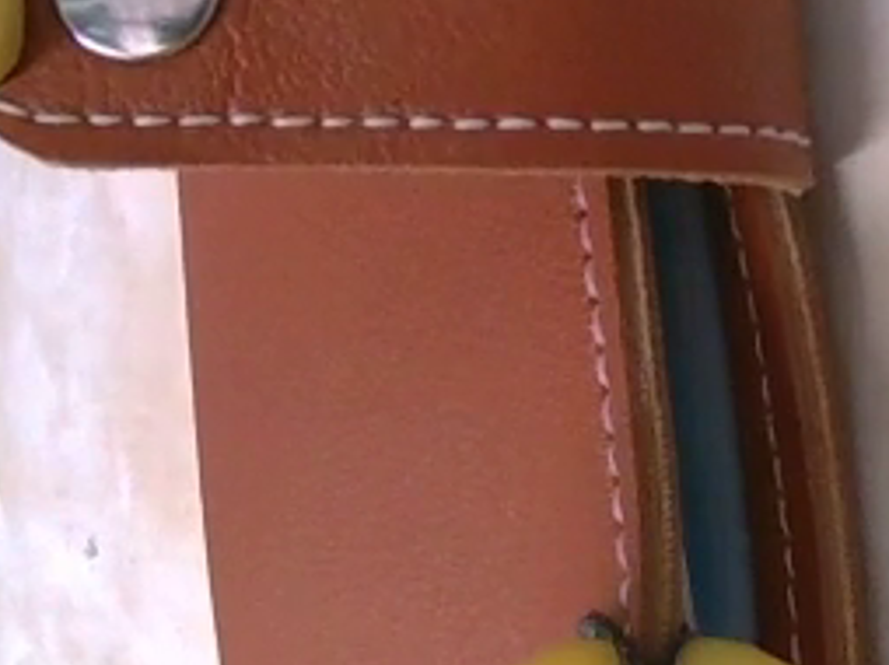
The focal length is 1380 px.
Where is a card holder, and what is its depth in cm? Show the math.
Position in the image: (502, 15)
Edge pixels: (2, 90), (796, 4)
Apparent span = sqrt((796 - 2)^2 + (90 - 4)^2) = 799 px
Actual span ≈ 5.0 cm
Distance from the camera = focal length * actual span / apparent span = 1380 * 5.0 / 799 = 8.6 cm
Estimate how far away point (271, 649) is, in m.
0.13
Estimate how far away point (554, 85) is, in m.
0.08
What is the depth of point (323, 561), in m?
0.12
